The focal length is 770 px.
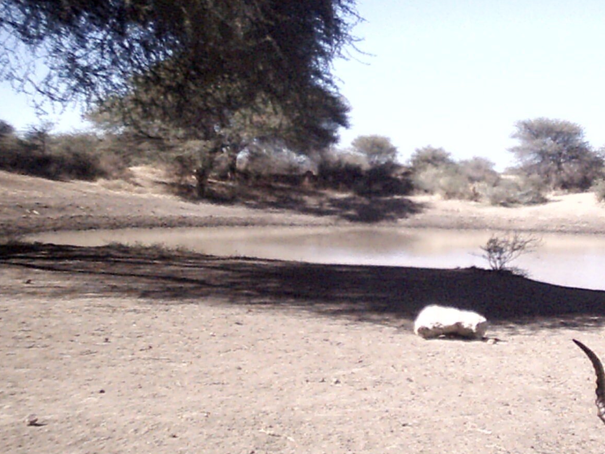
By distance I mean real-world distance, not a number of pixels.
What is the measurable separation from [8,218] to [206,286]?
11175mm

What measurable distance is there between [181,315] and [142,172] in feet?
74.1

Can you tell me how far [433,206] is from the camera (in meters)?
29.2

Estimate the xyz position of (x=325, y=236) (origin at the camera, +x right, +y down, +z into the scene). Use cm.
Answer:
(73, 29, 2389)

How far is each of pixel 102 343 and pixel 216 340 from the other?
1.05 meters

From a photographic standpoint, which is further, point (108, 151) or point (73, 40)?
point (108, 151)

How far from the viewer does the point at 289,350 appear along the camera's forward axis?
718 centimetres

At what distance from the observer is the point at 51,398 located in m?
5.26

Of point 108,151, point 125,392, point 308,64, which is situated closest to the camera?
point 125,392

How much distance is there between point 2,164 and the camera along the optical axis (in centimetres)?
2446

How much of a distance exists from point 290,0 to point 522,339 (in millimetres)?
6082

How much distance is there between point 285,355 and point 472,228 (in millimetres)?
19807

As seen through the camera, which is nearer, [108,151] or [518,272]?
[518,272]

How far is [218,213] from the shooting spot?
2678 cm

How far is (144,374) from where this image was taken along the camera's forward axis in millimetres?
5986

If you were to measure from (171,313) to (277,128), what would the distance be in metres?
10.5

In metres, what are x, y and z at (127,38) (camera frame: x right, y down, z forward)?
(-2.58, -2.80, 11.48)

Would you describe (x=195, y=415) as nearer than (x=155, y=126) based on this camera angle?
Yes

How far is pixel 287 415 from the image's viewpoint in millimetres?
5244

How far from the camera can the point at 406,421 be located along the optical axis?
17.3ft

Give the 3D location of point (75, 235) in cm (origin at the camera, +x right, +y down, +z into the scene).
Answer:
(-536, 19, 1865)

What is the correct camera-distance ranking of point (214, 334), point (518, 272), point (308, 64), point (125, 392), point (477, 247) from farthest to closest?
point (477, 247)
point (518, 272)
point (308, 64)
point (214, 334)
point (125, 392)

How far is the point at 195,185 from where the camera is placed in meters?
29.9
